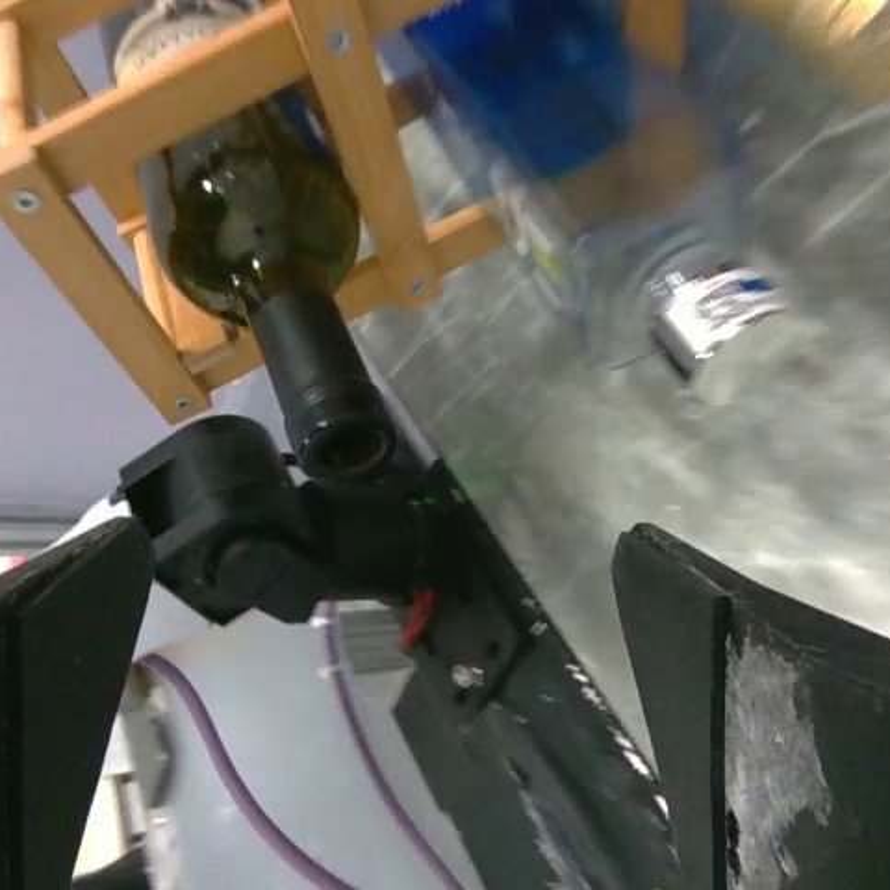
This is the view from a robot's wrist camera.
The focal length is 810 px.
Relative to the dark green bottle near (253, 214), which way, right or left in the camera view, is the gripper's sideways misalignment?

right

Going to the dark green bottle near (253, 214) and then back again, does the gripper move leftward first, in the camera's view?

yes

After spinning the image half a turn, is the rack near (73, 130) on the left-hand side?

no

